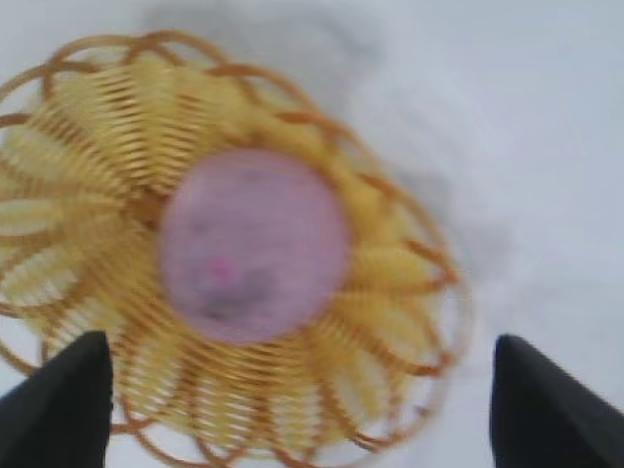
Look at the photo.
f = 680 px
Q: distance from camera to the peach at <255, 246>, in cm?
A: 24.3 centimetres
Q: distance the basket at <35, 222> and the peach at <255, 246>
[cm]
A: 8.6 centimetres
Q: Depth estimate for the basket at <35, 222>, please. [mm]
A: 258 millimetres
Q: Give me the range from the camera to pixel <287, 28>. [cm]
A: 25.5 centimetres
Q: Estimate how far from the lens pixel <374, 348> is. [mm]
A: 269 millimetres
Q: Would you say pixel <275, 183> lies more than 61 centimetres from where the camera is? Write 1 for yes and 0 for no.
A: 0
